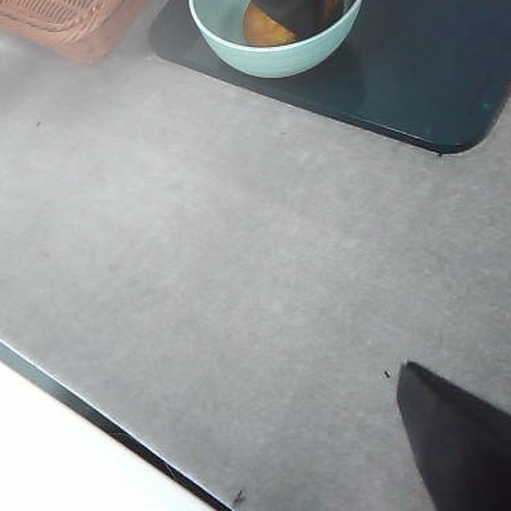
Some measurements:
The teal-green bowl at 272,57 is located 31.9 centimeters from the end effector's fingertips.
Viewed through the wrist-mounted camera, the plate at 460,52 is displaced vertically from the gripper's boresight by 4.0 centimeters up.
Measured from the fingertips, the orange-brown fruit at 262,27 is 34.8 centimeters away.
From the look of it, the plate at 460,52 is 41.6 centimeters from the camera.
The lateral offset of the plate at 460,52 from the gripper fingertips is 19.5 centimeters right.
